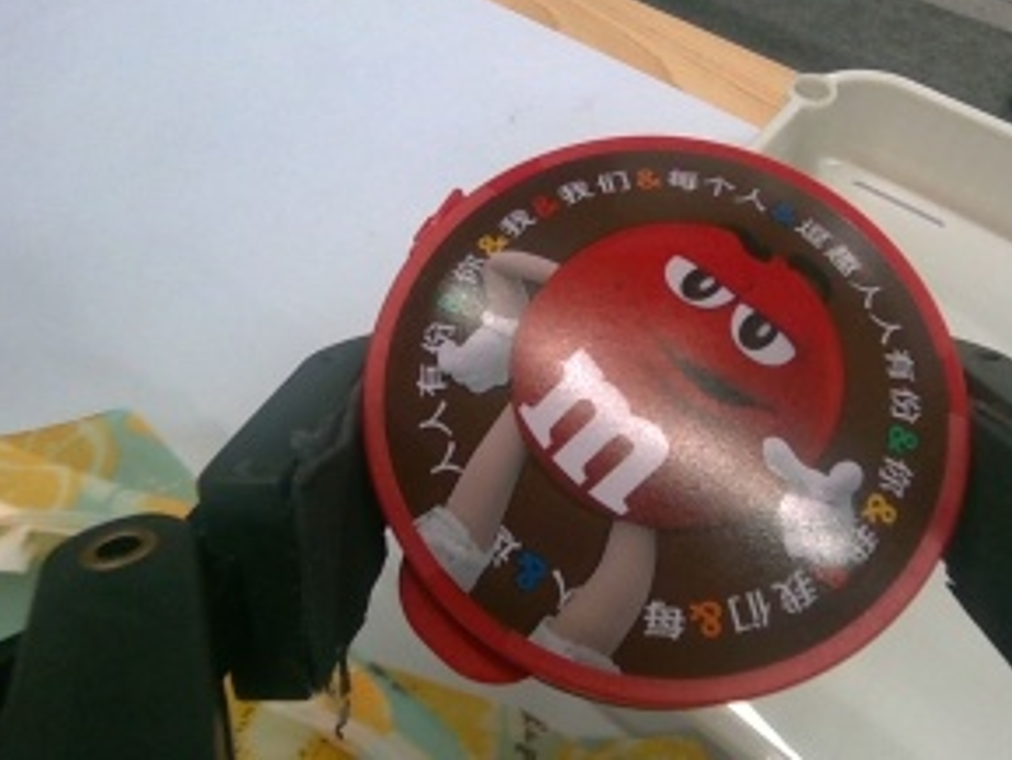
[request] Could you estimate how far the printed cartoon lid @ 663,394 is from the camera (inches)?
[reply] Depth: 3.2 inches.
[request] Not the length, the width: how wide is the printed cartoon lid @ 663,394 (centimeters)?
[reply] roughly 6.3 centimeters
